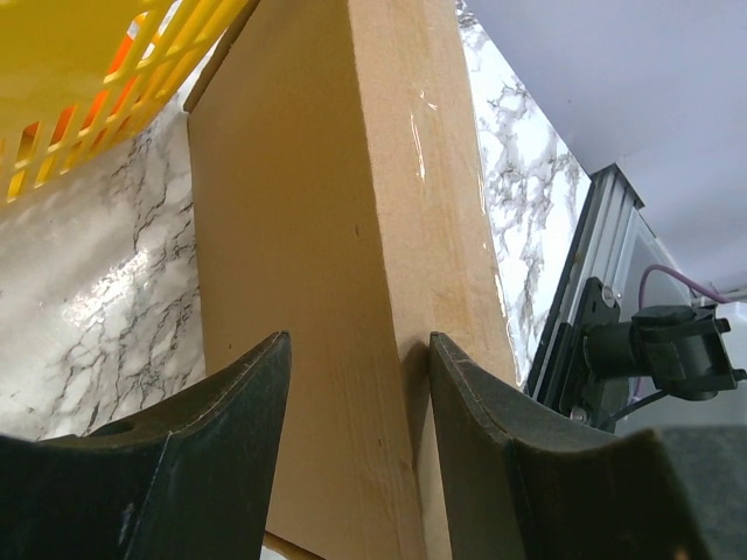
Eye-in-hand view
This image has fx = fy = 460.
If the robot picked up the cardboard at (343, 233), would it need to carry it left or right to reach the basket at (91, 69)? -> left
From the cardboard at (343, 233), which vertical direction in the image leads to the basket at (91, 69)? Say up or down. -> up
